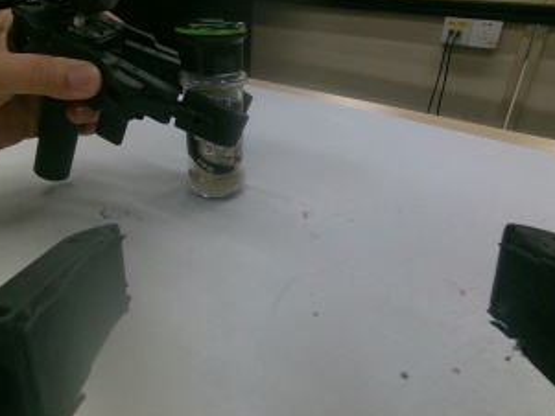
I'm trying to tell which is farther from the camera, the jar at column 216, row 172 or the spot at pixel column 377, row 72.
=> spot at pixel column 377, row 72
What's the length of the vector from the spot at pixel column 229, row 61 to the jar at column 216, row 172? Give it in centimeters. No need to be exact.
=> 7
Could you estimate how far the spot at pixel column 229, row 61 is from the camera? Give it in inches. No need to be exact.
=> 9
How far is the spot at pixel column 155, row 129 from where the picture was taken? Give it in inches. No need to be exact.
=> 15
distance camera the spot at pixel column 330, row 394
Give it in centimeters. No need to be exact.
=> 15
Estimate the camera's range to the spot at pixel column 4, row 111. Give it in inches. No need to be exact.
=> 9
